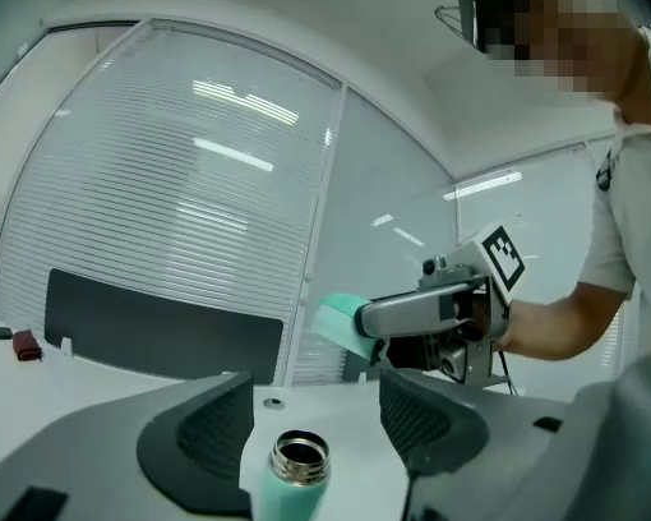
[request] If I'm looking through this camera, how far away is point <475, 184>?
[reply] 141.6 centimeters
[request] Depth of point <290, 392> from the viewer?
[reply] 58.7 centimeters
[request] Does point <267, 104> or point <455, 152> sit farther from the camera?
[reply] Point <455, 152>
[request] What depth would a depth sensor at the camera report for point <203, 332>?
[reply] 50.2 centimeters
